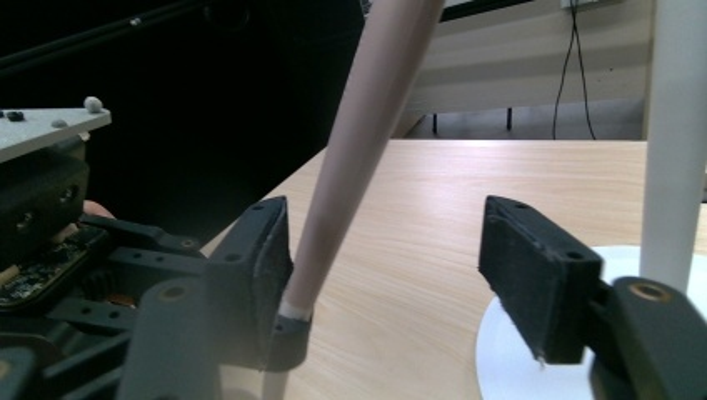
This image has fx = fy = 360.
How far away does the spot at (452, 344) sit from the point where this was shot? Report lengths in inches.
roughly 11 in
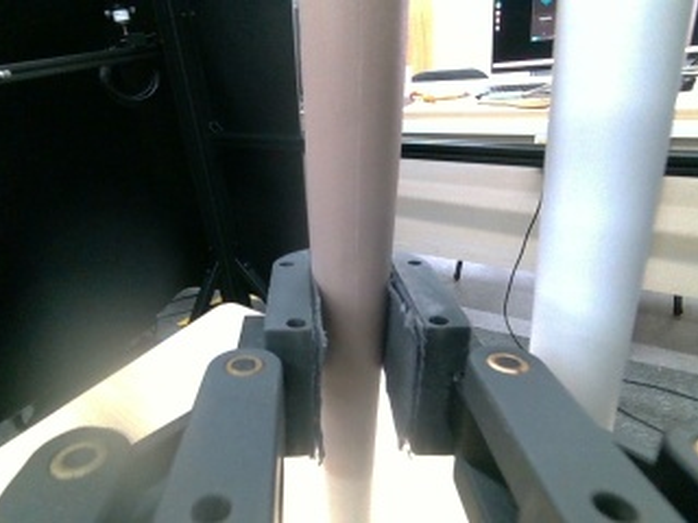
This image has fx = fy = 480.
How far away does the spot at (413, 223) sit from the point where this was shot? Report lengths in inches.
roughly 66 in
